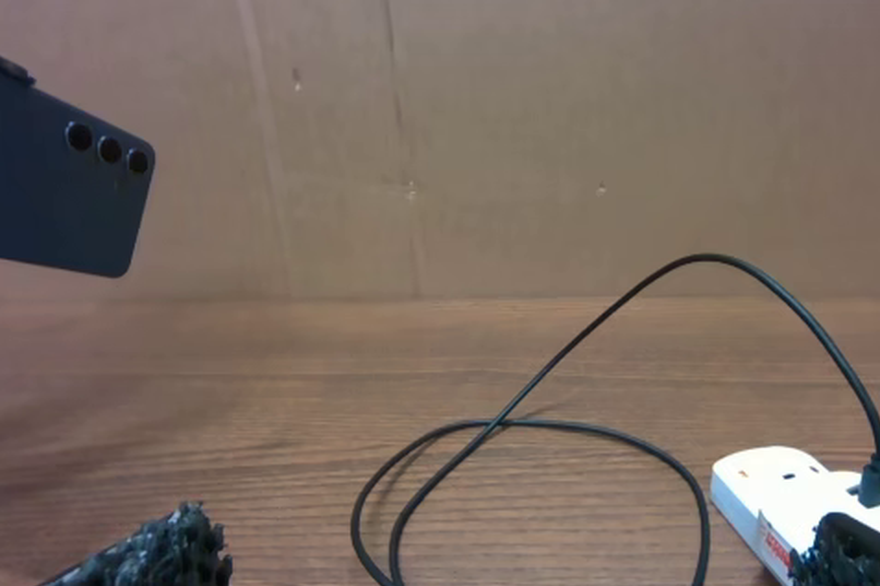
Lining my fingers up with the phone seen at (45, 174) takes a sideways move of 214 mm to the left.
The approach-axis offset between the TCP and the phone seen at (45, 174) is 195 mm.
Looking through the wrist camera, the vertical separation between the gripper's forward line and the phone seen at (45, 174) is 21 mm up.
